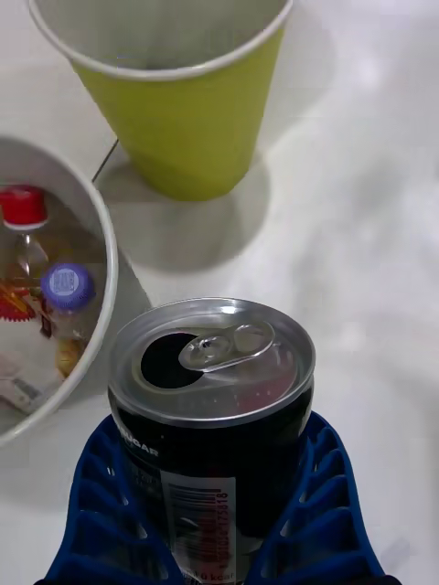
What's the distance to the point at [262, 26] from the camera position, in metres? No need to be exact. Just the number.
0.33
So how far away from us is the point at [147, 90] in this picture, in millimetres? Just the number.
249
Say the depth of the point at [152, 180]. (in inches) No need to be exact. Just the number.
17
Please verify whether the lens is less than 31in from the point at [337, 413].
Yes
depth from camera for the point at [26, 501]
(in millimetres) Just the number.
391
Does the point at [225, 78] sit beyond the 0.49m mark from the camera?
No
